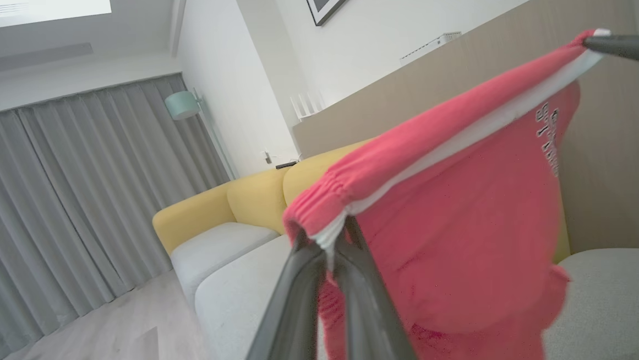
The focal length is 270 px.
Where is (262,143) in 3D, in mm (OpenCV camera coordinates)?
(-447, -292, 2163)

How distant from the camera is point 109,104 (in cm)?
284.5

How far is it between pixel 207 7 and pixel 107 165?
1922 mm

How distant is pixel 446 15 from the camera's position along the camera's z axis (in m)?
1.030

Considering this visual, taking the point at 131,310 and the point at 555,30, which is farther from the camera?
the point at 131,310

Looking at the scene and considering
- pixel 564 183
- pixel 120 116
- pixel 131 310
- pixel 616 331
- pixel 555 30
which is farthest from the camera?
pixel 120 116

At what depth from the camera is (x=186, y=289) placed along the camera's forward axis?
1.442m

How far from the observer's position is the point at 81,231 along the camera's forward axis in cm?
260.1

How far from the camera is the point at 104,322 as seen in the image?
211.9 cm

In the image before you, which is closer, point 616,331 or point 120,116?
point 616,331

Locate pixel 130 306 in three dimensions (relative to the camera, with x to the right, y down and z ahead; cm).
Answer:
(-160.4, 107.8, 224.6)

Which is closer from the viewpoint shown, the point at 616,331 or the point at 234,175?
the point at 616,331

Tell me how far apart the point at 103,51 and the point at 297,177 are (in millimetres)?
2779

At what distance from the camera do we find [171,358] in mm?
1316

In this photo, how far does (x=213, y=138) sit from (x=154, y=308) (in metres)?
1.920

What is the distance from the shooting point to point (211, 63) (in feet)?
7.743

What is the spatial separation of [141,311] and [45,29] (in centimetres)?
238.0

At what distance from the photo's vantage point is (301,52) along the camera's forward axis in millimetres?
1792

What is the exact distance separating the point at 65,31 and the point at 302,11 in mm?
2134

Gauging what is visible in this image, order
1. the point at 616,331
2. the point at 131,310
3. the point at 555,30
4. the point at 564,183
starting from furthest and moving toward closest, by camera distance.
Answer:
the point at 131,310 > the point at 564,183 > the point at 555,30 > the point at 616,331

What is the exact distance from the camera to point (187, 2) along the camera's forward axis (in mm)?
2245

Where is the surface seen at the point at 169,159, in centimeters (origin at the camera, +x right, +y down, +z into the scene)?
(-168.6, -23.5, 307.6)

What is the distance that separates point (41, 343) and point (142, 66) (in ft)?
9.172
